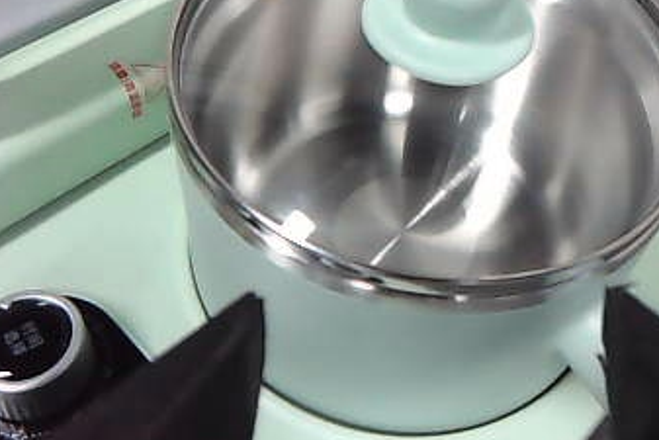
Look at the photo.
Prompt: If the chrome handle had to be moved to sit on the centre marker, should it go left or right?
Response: Right

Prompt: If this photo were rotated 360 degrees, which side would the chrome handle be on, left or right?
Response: Left

